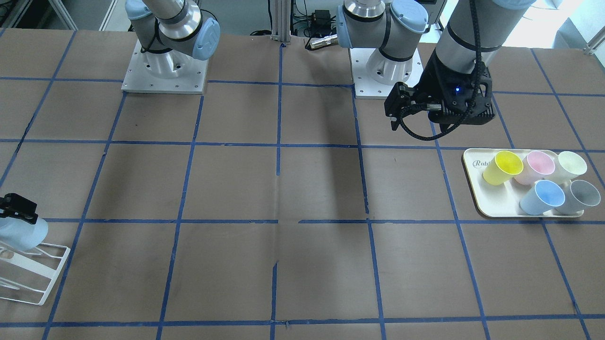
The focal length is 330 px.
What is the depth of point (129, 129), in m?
0.980
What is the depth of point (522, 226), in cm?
87.3
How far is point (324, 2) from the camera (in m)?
2.391
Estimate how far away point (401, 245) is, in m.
0.836
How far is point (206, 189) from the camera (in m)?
0.893
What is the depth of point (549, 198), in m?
0.868
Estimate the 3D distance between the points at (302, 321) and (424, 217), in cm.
41.2
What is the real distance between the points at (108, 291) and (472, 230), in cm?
90.1
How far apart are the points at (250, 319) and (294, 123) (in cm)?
56.3
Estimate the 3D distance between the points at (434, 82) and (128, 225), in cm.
77.0
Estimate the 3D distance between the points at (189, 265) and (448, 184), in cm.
72.5
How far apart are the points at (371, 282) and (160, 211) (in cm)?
56.2
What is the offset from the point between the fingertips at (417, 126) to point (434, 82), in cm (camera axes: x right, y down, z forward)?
-2.2, -4.4, -13.5
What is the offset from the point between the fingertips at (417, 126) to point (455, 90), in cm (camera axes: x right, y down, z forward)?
0.4, -3.1, -14.3
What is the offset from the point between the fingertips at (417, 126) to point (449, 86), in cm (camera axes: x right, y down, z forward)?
-0.7, -3.5, -14.8
